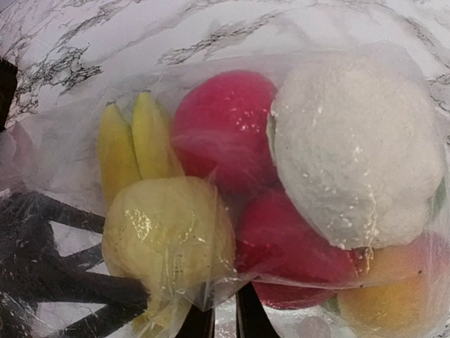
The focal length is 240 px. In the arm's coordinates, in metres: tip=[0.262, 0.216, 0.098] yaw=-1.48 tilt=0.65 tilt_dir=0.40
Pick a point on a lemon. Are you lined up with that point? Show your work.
Lemon: pixel (169, 224)
Spot straight below the gripper: (248, 250)
Error right in the picture ≈ -0.017 m
Error up in the picture ≈ 0.029 m
Picture right, in the arm's axes = (cos(yaw), sin(yaw)) = (cos(-1.48), sin(-1.48)) = (0.091, -0.996)
Picture up, in the arm's axes = (-sin(yaw), cos(yaw)) = (0.996, 0.091)
Move = error right × picture right + error up × picture up = -0.017 × (0.091, -0.996) + 0.029 × (0.996, 0.091) = (0.027, 0.020) m
Target = tip + move = (0.262, 0.216) + (0.027, 0.020) = (0.289, 0.236) m
Distance to move = √(0.027² + 0.020²) = 0.034 m
Lined up (within 0.02 m)? 0.034 ≥ 0.02, so no
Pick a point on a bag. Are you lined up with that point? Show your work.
Bag: pixel (63, 140)
Spot straight below the gripper: (248, 250)
Error right in the picture ≈ -0.206 m
Error up in the picture ≈ 0.105 m
Picture right, in the arm's axes = (cos(yaw), sin(yaw)) = (cos(-1.48), sin(-1.48)) = (0.091, -0.996)
Picture up, in the arm's axes = (-sin(yaw), cos(yaw)) = (0.996, 0.091)
Move = error right × picture right + error up × picture up = -0.206 × (0.091, -0.996) + 0.105 × (0.996, 0.091) = (0.086, 0.215) m
Target = tip + move = (0.262, 0.216) + (0.086, 0.215) = (0.348, 0.431) m
Distance to move = √(0.086² + 0.215²) = 0.232 m
Lined up (within 0.02 m)? 0.232 ≥ 0.02, so no
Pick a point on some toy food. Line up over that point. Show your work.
Toy food: pixel (225, 127)
Spot straight below the gripper: (248, 250)
Error right in the picture ≈ 0.000 m
Error up in the picture ≈ 0.072 m
Picture right, in the arm's axes = (cos(yaw), sin(yaw)) = (cos(-1.48), sin(-1.48)) = (0.091, -0.996)
Picture up, in the arm's axes = (-sin(yaw), cos(yaw)) = (0.996, 0.091)
Move = error right × picture right + error up × picture up = 0.000 × (0.091, -0.996) + 0.072 × (0.996, 0.091) = (0.072, 0.007) m
Target = tip + move = (0.262, 0.216) + (0.072, 0.007) = (0.334, 0.223) m
Distance to move = √(0.072² + 0.007²) = 0.072 m
Lined up before moving (within 0.02 m)? 0.072 ≥ 0.02, so no
